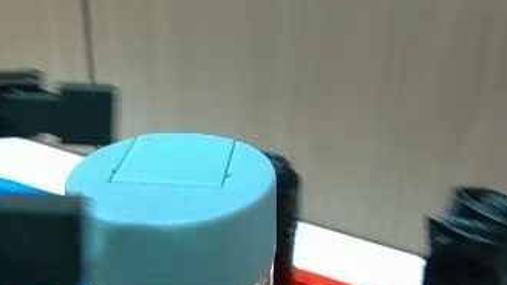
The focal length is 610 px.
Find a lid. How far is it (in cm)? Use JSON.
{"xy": [180, 223], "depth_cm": 11.2}
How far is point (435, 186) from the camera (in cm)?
51.0
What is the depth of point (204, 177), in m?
0.127
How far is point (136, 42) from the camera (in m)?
0.621
